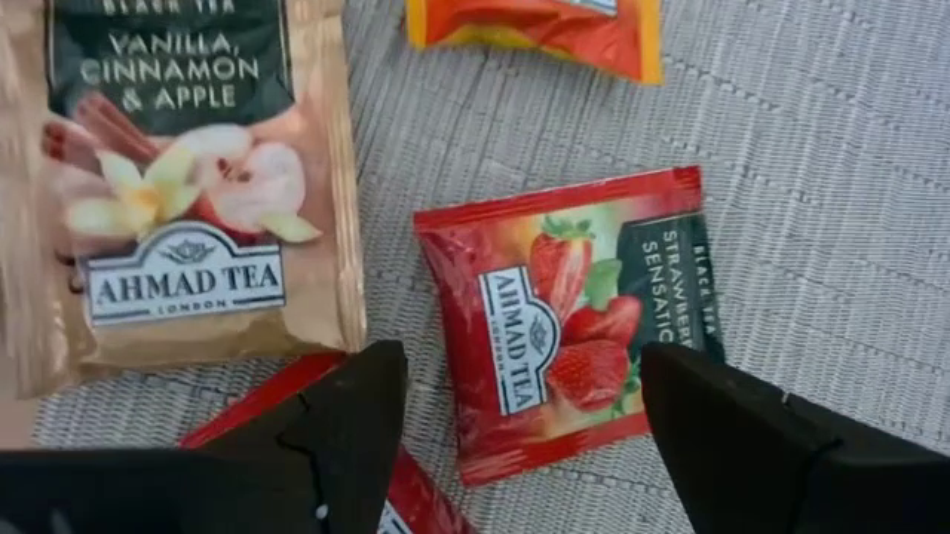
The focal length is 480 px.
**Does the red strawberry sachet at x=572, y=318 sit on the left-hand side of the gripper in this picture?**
No

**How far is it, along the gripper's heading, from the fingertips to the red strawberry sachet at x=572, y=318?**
About 0.8 cm

